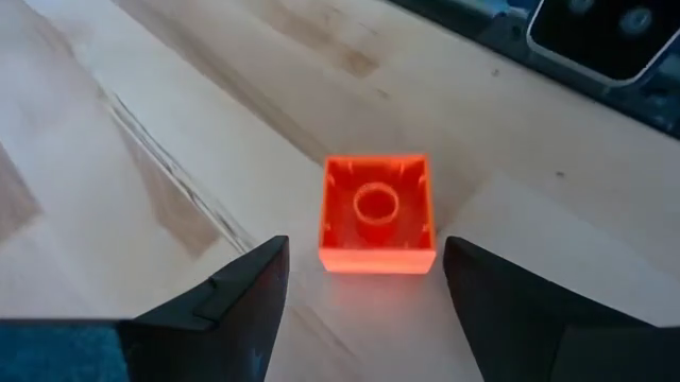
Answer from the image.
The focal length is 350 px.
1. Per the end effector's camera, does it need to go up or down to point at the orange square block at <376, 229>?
up
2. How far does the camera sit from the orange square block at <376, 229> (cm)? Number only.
9
